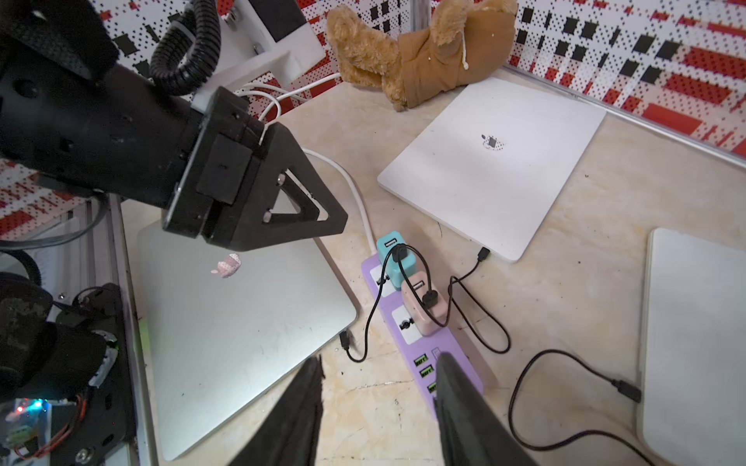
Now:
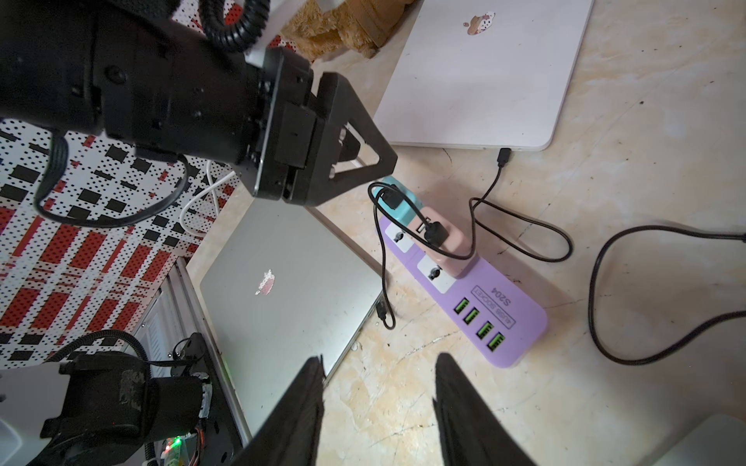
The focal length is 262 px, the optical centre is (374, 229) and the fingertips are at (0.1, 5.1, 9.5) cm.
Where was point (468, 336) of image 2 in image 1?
[419, 388]
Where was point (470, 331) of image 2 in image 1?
[423, 383]
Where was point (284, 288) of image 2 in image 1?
[249, 280]
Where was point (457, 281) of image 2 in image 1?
[422, 338]
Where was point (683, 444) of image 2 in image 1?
out of view
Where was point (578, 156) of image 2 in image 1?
[532, 279]
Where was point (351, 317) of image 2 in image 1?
[315, 335]
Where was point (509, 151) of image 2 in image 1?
[488, 251]
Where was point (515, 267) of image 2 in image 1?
[467, 344]
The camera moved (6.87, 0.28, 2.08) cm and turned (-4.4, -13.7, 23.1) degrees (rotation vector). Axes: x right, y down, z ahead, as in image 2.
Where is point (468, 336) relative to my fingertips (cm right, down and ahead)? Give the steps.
Match in image 1: (419, 388)
Lens distortion: small
Corrected for the turn = (419, 388) rotated by (4.4, 13.7, -23.1) degrees = (543, 332)
Shift in x = 543 - 468 = 75 px
Pixels from centre = 543 - 374 = 169 px
Depth = (focal length · move right - pixels from centre · move ahead) / shift = (262 · 6.87 - 169 · 2.08) / 75 = (1799.94 - 351.52) / 75 = 1448.42 / 75 = 19.3 cm
Right of the camera ≈ 7.0 cm
Down from the camera ≈ 7.4 cm
From the fingertips = (right, down, depth) - fingertips = (7.0, 7.4, 19.3) - (0.1, 5.1, 9.5) = (6.9, 2.3, 9.8) cm
Between the fingers? no
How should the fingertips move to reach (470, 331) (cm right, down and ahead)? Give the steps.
Match in image 1: (423, 383)
Lens distortion: small
Corrected for the turn = (423, 383) rotated by (4.4, 13.7, -23.1) degrees = (546, 326)
Shift in x = 546 - 470 = 76 px
Pixels from centre = 546 - 374 = 172 px
Depth = (focal length · move right - pixels from centre · move ahead) / shift = (262 · 6.87 - 172 · 2.08) / 76 = (1799.94 - 357.76) / 76 = 1442.18 / 76 = 19.0 cm
Right of the camera ≈ 7.0 cm
Down from the camera ≈ 6.9 cm
From the fingertips = (right, down, depth) - fingertips = (7.0, 6.9, 19.0) - (0.1, 5.1, 9.5) = (6.9, 1.8, 9.5) cm
Between the fingers? no
